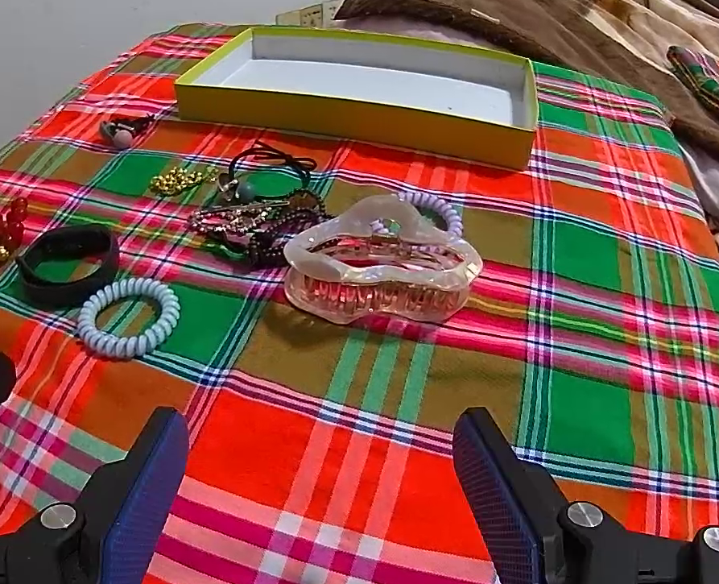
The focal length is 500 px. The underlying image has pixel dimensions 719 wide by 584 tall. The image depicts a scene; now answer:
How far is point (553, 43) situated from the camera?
558mm

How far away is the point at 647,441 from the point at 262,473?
0.170m

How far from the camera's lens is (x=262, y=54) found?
18.08 inches

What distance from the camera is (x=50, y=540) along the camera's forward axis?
6.3cm

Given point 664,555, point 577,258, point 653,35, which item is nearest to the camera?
point 664,555

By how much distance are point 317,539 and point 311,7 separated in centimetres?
144.0

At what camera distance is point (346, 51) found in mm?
441

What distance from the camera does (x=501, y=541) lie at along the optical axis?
0.086 m

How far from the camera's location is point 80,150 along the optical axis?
34.7 centimetres

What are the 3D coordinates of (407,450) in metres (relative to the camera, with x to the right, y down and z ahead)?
(0.020, 0.064, 0.193)

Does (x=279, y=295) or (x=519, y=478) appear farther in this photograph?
(x=279, y=295)

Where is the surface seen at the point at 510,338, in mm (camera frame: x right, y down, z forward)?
(73, 22, 232)

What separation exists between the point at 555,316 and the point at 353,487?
0.136m

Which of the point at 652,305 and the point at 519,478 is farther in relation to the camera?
the point at 652,305

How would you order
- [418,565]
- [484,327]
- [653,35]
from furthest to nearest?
[653,35] > [484,327] > [418,565]

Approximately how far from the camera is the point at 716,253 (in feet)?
0.920

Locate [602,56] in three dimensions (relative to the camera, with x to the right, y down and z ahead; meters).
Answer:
(0.361, -0.338, 0.601)

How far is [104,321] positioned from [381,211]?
15.1 centimetres

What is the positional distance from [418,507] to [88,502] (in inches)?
5.16

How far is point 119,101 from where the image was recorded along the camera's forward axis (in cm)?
39.8

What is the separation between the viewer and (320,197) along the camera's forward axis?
28.7cm

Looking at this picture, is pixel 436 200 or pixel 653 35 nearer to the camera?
pixel 436 200

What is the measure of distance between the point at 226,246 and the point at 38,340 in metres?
0.117
